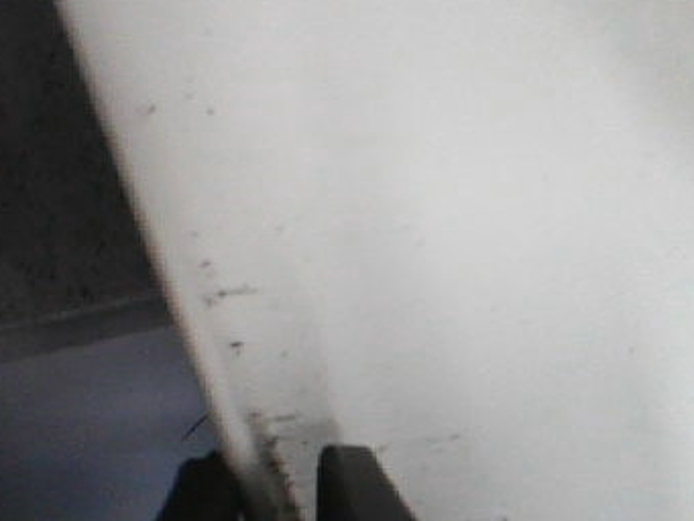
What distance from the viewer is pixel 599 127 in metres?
0.149

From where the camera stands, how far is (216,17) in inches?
5.11

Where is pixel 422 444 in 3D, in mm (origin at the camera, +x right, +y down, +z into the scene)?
(10, 25, 135)

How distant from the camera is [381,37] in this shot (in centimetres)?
13.8

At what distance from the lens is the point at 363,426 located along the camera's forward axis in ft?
0.432

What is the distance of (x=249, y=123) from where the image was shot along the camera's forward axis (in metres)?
0.130

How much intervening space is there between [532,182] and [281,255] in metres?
0.039

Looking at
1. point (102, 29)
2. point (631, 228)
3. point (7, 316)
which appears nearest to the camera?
point (102, 29)

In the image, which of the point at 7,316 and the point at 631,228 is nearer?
the point at 631,228

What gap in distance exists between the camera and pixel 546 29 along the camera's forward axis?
14.7 centimetres

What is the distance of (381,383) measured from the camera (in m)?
0.133

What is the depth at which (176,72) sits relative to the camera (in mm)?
127

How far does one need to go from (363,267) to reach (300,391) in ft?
0.062

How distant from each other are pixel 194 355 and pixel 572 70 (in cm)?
6.9

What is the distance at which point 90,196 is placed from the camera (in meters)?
0.268

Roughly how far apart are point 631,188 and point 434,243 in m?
0.033

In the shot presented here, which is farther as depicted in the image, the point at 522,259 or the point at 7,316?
the point at 7,316

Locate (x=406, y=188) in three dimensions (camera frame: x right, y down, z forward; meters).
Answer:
(0.008, -0.010, 0.137)

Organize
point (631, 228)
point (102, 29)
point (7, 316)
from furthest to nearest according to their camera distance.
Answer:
point (7, 316) → point (631, 228) → point (102, 29)

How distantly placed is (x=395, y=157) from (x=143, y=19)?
38 mm

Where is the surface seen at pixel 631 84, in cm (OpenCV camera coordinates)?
(4.2, -2.6, 15.1)

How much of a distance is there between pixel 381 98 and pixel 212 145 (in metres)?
0.025
